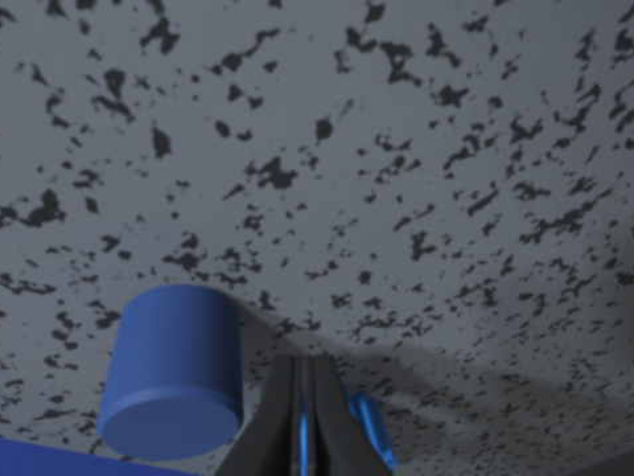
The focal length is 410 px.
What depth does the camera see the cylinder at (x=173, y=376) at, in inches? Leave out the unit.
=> 3.3
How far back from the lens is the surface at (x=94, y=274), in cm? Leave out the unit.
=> 9.8
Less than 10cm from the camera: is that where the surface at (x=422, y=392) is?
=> no
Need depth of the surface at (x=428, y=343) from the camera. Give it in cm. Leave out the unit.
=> 14.4
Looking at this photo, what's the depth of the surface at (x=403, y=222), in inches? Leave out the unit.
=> 4.2
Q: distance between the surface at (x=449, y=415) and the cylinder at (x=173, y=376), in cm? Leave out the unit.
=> 14.4
